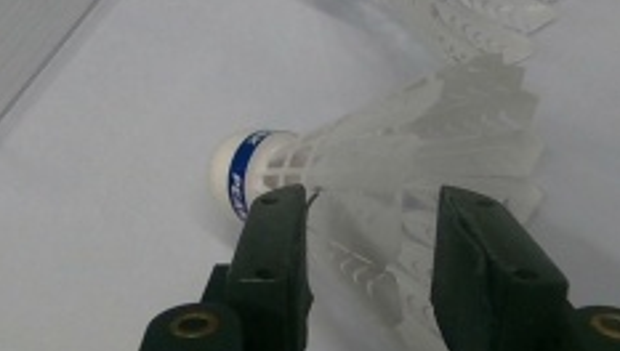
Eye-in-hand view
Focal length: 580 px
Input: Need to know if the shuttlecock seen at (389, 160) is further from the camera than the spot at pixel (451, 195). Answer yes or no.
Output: yes
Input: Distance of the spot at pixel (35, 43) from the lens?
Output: 22.8 centimetres
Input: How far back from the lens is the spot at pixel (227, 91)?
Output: 18.8 centimetres
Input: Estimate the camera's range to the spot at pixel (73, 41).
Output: 22.2 centimetres
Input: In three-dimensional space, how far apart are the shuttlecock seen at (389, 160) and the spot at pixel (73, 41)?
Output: 15.1 centimetres
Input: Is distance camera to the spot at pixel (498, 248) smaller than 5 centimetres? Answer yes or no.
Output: no
